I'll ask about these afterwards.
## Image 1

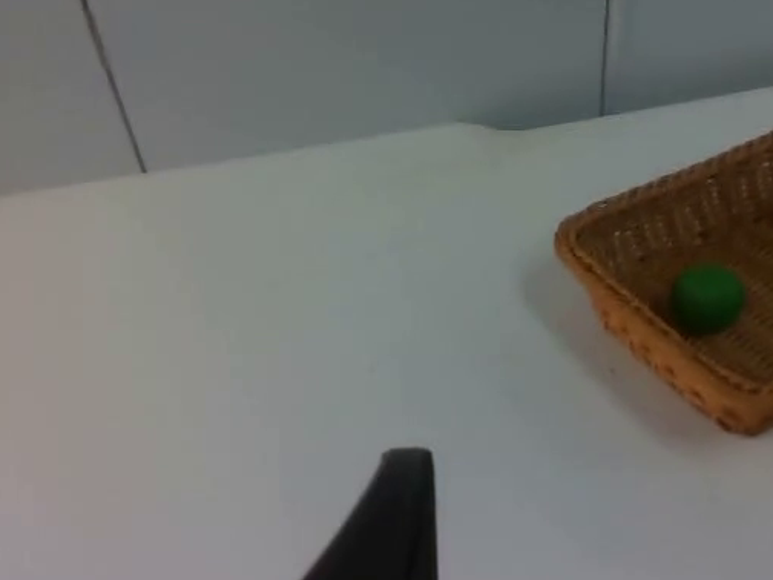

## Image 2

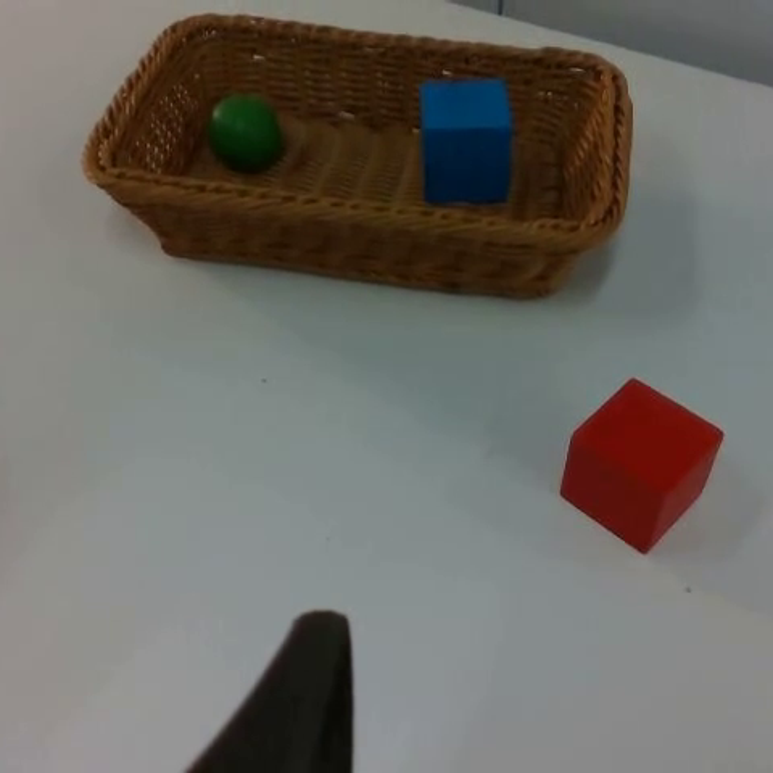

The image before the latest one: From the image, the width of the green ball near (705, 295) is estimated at 0.043 m.
